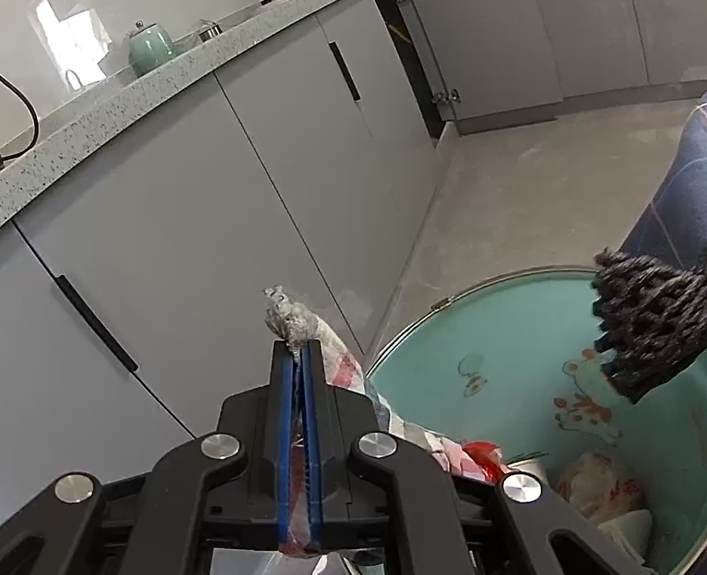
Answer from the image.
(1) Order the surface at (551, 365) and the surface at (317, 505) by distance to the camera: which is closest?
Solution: Looks like the surface at (317, 505).
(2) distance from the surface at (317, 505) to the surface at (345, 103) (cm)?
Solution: About 101.0 centimetres apart.
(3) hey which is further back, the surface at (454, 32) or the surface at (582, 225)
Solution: Looks like the surface at (454, 32).
